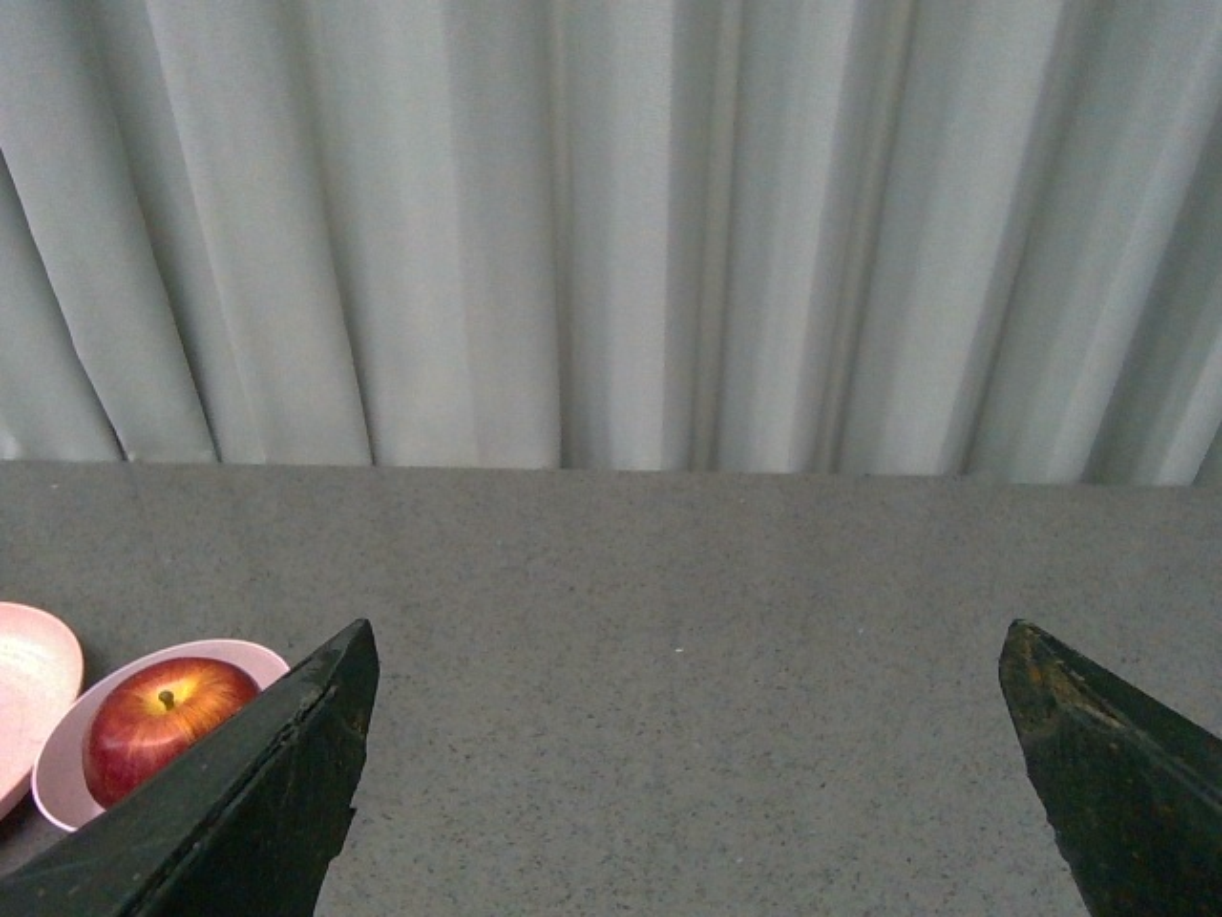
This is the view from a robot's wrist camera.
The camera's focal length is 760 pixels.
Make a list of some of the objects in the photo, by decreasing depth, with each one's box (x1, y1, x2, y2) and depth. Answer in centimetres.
- white curtain: [0, 0, 1222, 483]; 59.4 cm
- pink plate: [0, 602, 84, 818]; 48.0 cm
- pink plate: [32, 640, 288, 831]; 37.8 cm
- red apple: [82, 657, 260, 808]; 35.4 cm

